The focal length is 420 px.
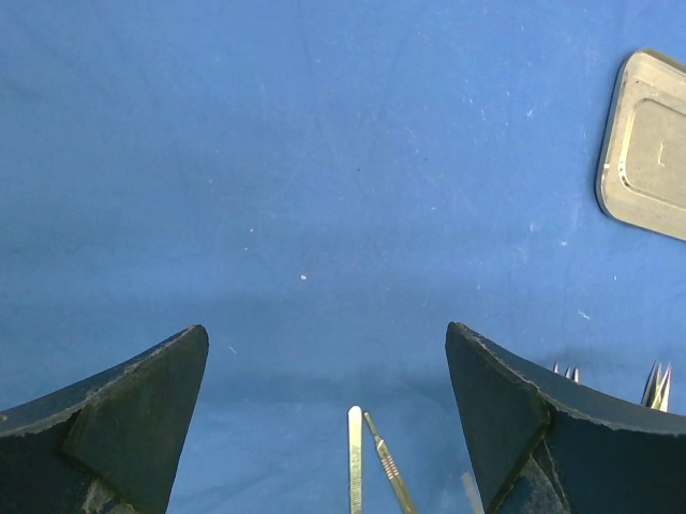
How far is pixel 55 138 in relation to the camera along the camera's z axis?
23.7 cm

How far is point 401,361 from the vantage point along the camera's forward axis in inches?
12.89

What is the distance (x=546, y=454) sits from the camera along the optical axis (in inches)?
3.03

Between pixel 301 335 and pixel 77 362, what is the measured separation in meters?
0.14

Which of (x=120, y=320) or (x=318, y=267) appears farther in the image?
(x=318, y=267)

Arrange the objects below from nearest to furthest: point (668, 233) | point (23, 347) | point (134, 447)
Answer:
1. point (134, 447)
2. point (23, 347)
3. point (668, 233)

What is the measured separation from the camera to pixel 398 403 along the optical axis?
1.086ft

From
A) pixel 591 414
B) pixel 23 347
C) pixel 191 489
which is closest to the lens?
pixel 591 414

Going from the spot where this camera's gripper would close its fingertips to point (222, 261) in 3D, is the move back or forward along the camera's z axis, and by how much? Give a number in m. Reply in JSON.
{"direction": "forward", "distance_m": 0.126}

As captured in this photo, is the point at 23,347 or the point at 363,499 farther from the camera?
the point at 363,499

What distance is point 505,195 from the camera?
355 millimetres

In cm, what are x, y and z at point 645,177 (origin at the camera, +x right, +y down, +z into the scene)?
(29.7, -8.4, 41.4)

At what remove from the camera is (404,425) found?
13.21 inches

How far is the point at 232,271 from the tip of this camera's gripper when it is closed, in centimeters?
14.7

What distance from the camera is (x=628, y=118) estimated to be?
398mm

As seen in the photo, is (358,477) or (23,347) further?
(358,477)

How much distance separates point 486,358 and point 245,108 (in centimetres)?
23.2

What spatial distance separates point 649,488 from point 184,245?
0.848 ft

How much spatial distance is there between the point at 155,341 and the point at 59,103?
15.0 centimetres

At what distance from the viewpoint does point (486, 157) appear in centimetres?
34.6

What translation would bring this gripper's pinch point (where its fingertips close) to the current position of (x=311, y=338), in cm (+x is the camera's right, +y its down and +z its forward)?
(-2.0, 3.2, 15.1)

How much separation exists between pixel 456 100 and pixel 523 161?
0.272 feet

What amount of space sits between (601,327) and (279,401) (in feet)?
1.05

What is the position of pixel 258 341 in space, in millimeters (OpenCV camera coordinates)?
(-62, 55, 286)

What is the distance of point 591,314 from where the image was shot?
0.40 metres

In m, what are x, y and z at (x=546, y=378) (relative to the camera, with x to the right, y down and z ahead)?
(0.044, 0.026, 0.092)

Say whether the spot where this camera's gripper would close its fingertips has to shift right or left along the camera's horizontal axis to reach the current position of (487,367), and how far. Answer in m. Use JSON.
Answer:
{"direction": "right", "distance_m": 0.043}
